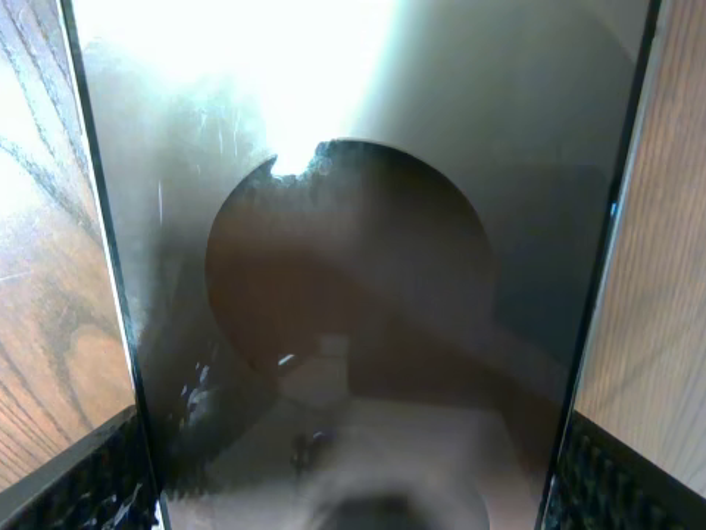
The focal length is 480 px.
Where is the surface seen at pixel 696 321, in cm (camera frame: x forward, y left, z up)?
(38.6, -28.5, -4.7)

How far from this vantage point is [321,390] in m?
0.09

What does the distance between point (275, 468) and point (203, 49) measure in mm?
76

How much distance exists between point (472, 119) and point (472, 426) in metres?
0.05

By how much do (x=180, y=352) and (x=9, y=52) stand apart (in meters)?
0.17

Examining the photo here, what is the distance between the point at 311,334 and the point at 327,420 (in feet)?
0.06

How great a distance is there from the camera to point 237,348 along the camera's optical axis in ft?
0.28

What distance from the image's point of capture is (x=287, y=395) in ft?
0.29

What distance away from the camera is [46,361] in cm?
26.8

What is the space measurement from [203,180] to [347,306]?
30 millimetres

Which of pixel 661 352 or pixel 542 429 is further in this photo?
pixel 661 352

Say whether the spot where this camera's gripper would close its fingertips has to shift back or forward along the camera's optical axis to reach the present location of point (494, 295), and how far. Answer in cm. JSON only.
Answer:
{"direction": "back", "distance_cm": 1.7}

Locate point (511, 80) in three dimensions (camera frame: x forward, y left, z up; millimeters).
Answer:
(67, -22, 26)

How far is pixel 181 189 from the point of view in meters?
0.07

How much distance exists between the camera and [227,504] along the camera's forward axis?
0.10 meters

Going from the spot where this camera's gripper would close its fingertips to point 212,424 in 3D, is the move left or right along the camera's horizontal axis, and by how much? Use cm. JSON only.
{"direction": "left", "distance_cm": 2.8}

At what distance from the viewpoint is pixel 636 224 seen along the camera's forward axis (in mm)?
308

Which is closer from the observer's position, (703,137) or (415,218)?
(415,218)

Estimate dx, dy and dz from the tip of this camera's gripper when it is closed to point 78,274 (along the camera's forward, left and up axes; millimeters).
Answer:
(148, 140, 29)

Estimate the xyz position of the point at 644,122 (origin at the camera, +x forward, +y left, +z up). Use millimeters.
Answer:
(266, -166, 81)

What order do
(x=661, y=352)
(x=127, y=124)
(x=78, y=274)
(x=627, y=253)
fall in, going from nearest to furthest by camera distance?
(x=127, y=124) → (x=78, y=274) → (x=627, y=253) → (x=661, y=352)

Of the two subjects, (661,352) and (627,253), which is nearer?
(627,253)

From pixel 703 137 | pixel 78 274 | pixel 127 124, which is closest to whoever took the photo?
pixel 127 124

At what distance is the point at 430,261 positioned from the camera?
7.7 cm

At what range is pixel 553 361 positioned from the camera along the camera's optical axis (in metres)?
0.08

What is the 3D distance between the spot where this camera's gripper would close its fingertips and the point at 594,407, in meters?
0.40
